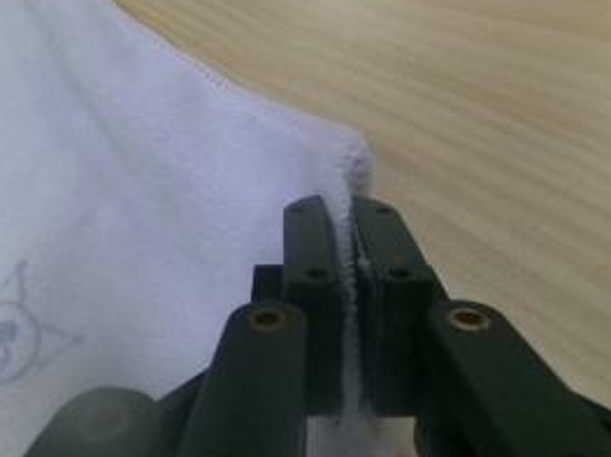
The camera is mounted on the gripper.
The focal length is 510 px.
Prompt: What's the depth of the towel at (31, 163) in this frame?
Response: approximately 15.4 centimetres

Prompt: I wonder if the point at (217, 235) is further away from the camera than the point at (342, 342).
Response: yep

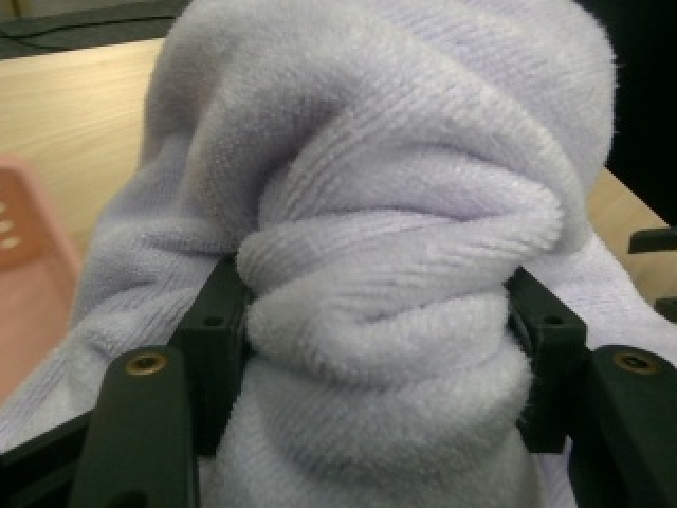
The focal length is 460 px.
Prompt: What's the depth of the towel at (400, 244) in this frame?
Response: approximately 7.2 centimetres

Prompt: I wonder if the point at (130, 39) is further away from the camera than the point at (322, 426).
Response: yep

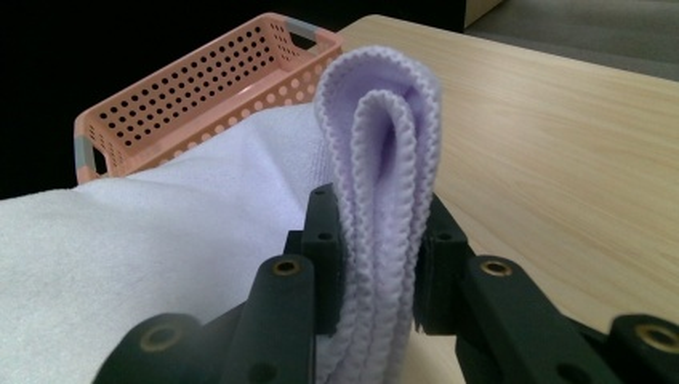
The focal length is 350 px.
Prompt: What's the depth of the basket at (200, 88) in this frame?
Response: approximately 50.1 centimetres

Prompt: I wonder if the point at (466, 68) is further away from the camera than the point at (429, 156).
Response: yep

